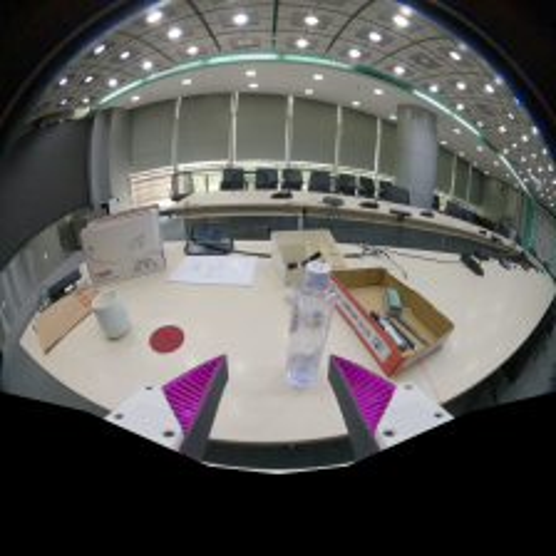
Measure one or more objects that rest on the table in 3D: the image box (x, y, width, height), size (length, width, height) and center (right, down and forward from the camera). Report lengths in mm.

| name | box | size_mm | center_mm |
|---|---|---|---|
| clear plastic bottle | [285, 261, 53, 126] | [55, 37, 233] | [41, 97, 312] |

